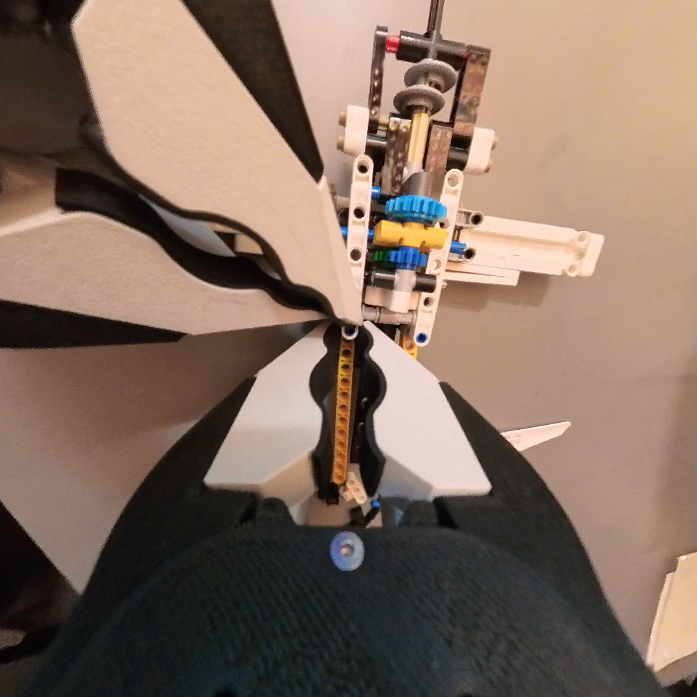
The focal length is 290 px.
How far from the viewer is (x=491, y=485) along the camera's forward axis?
0.06m

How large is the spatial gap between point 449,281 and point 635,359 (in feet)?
0.57

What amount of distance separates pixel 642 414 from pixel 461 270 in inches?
9.07

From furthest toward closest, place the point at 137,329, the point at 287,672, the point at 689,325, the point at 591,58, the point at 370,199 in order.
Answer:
the point at 689,325
the point at 591,58
the point at 370,199
the point at 137,329
the point at 287,672

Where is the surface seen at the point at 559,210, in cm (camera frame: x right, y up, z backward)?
(12.8, 8.4, -17.8)

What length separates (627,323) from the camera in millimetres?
213

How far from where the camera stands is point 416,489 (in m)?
0.07

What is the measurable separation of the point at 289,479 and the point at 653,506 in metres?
0.40

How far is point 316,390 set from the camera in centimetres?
9.7

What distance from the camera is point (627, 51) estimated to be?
0.516 feet

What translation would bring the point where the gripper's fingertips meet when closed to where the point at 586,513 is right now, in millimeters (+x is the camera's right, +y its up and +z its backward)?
(218, -166, -116)

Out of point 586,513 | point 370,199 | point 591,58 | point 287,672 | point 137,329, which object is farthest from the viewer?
point 586,513

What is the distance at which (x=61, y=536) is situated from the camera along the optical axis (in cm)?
17.9

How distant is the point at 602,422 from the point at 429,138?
0.26 metres

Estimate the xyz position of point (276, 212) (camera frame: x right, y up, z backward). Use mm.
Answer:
(-17, 32, -68)

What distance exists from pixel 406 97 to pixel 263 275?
8.4cm

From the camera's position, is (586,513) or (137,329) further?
(586,513)

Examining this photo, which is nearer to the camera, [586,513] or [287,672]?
[287,672]

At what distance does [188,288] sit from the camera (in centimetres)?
7.5

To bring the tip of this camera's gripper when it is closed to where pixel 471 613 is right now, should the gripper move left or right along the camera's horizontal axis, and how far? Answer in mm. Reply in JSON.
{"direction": "right", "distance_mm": 18}

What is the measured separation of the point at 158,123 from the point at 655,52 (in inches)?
10.23

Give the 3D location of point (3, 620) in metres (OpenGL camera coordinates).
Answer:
(-0.293, -0.231, -0.248)

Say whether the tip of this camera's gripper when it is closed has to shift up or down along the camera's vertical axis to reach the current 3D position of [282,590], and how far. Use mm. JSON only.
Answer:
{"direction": "down", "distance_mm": 52}

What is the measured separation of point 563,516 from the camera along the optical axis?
59mm

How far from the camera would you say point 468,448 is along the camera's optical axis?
2.84 inches

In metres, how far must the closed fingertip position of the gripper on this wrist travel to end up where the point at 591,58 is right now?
0.19

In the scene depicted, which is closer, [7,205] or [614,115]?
[7,205]
